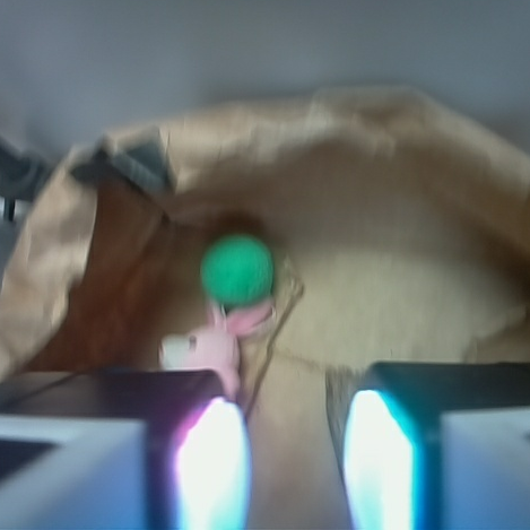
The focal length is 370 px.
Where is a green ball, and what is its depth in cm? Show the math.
Position in the image: (236, 270)
Opposite edges: (201, 270), (272, 270)
Apparent size = 272 − 201 = 71 px
Physical size ≈ 3.7 cm
Depth = focal length × physical size / apparent size = 370 × 3.7 / 71 = 19.3 cm
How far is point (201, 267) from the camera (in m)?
0.24
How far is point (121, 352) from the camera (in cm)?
22.2
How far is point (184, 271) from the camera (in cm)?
23.7
